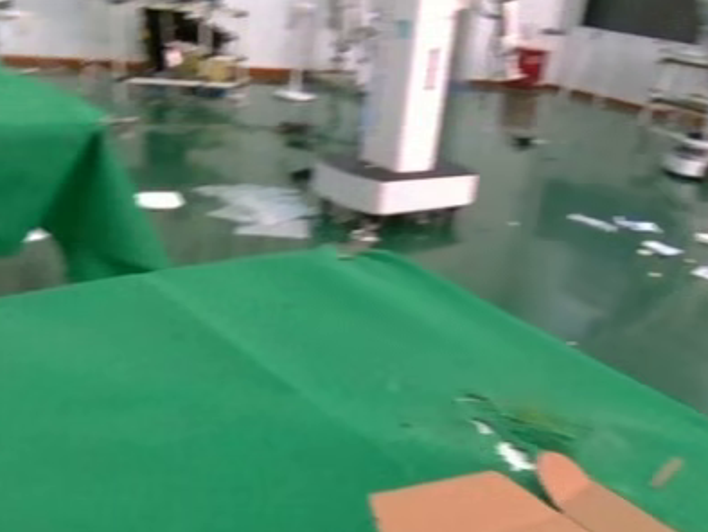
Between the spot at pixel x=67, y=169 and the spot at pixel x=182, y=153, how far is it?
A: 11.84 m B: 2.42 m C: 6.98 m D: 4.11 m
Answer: B
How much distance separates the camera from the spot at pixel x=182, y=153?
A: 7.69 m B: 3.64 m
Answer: B
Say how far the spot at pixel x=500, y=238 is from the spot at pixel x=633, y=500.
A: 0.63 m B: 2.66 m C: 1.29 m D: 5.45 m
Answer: B
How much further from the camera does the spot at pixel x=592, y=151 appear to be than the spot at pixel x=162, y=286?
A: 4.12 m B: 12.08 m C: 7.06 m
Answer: A
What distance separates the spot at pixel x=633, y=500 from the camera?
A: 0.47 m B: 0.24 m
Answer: A
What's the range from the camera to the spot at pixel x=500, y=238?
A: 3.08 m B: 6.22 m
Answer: A
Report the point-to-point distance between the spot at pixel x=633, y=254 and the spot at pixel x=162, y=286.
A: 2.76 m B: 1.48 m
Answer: A
